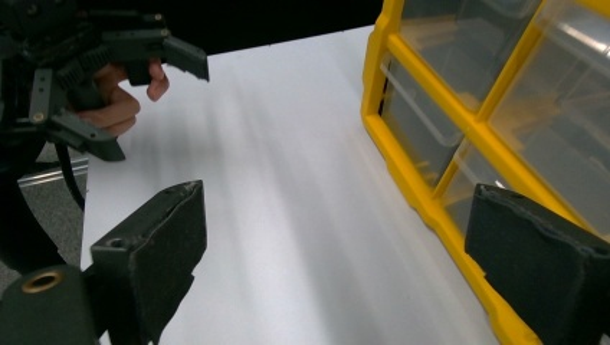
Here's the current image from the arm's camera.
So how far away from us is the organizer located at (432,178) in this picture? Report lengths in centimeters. 28.2
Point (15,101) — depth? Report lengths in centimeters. 19.6
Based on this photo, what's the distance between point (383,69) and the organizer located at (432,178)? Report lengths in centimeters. 11.1
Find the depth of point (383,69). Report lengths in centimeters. 29.2
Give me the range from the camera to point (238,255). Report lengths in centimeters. 27.8
